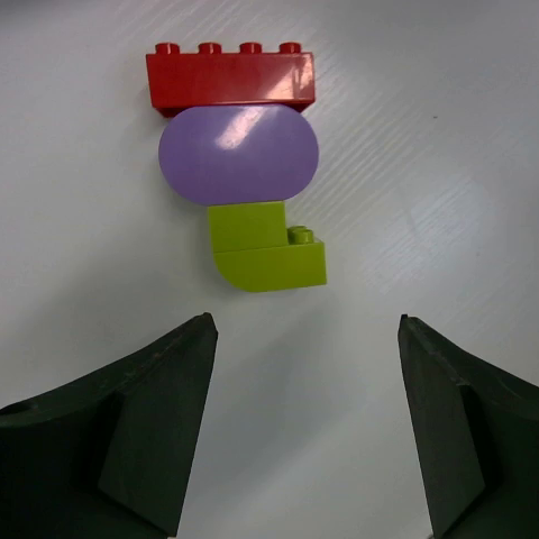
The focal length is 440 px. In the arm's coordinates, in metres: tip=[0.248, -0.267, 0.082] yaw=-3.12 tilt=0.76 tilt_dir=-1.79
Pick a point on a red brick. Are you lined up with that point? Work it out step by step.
Red brick: pixel (231, 81)
Spot straight below the gripper: (279, 287)
Gap right in the picture ≈ -0.021 m
Gap up in the picture ≈ 0.087 m
Picture right, in the arm's axes = (cos(yaw), sin(yaw)) = (cos(-3.12), sin(-3.12)) = (-1.000, -0.022)
Picture up, in the arm's axes = (-sin(yaw), cos(yaw)) = (0.022, -1.000)
Move = gap right × picture right + gap up × picture up = -0.021 × (-1.000, -0.022) + 0.087 × (0.022, -1.000) = (0.023, -0.087) m
Target = tip + move = (0.248, -0.267) + (0.023, -0.087) = (0.271, -0.354) m
Distance to move = √(0.023² + (-0.087)²) = 0.090 m
Lined up (within 0.02 m)? 0.090 ≥ 0.02, so no
